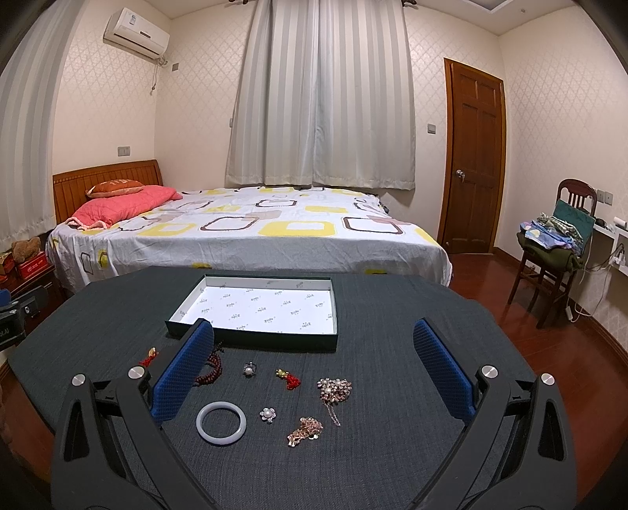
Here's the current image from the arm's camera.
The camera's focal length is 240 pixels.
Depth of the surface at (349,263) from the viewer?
0.75 meters
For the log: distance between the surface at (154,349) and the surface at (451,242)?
2.57 meters
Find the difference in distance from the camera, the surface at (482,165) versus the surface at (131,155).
0.26 meters
